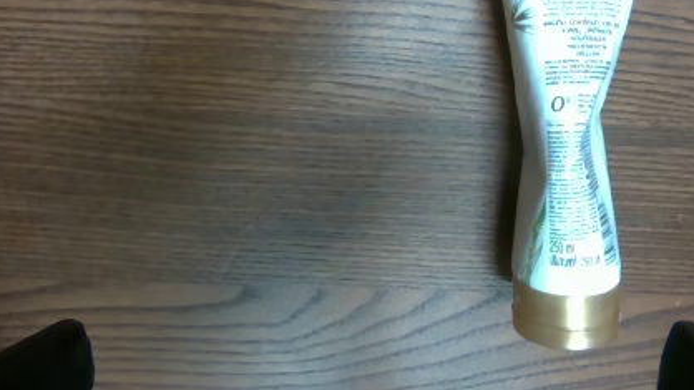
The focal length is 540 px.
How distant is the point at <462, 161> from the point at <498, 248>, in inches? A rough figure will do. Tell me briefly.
distance from the point at <498, 248> to the point at <462, 161> is roughly 2 inches
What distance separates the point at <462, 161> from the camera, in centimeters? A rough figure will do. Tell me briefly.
The point at <462, 161> is at a depth of 27 centimeters.
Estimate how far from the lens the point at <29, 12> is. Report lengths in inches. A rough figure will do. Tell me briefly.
The point at <29, 12> appears at a camera distance of 10 inches.
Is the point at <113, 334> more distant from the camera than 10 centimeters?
yes
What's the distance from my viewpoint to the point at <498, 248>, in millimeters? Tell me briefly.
From where the picture was taken, the point at <498, 248> is about 279 millimeters away.
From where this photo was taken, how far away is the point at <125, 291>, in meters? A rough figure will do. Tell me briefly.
Looking through the camera, the point at <125, 291> is about 0.29 meters away.
